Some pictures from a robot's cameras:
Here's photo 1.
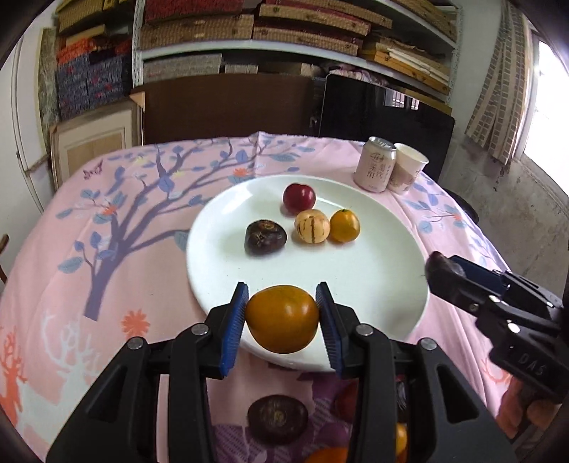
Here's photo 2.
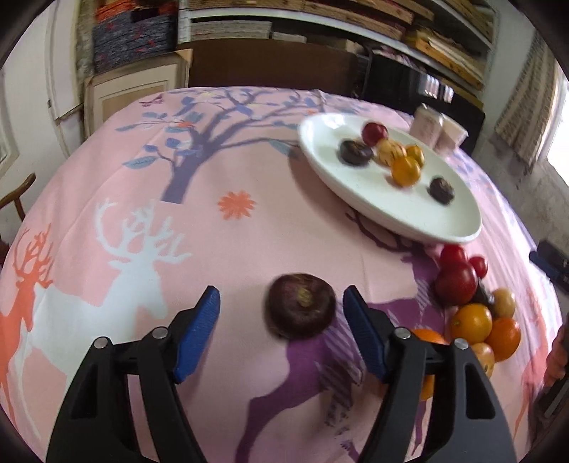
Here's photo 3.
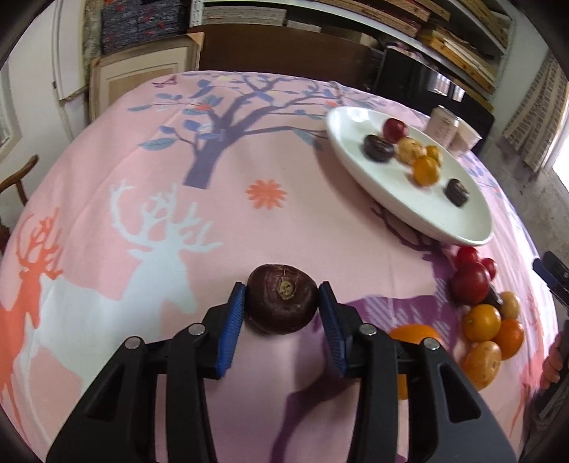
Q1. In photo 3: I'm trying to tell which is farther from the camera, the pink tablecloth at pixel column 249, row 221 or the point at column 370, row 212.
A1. point at column 370, row 212

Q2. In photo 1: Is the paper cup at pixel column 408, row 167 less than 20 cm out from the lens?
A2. No

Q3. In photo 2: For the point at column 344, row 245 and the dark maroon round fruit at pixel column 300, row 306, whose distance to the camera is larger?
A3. point at column 344, row 245

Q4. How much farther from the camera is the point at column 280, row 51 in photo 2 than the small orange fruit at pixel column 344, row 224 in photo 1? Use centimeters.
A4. 53

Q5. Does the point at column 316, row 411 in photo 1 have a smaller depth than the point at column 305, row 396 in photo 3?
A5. No

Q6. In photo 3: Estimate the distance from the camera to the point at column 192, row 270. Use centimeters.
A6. 13

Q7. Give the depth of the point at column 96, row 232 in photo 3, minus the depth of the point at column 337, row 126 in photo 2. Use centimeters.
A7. -17

